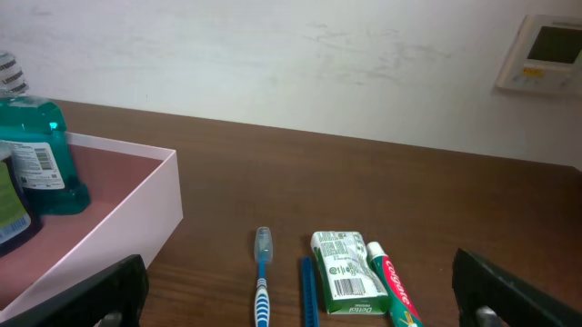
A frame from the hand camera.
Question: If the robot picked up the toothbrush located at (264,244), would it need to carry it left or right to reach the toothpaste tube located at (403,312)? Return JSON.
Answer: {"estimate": "right"}

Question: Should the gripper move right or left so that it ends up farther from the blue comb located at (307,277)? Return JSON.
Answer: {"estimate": "left"}

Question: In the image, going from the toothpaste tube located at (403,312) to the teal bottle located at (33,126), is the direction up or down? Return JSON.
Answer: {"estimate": "up"}

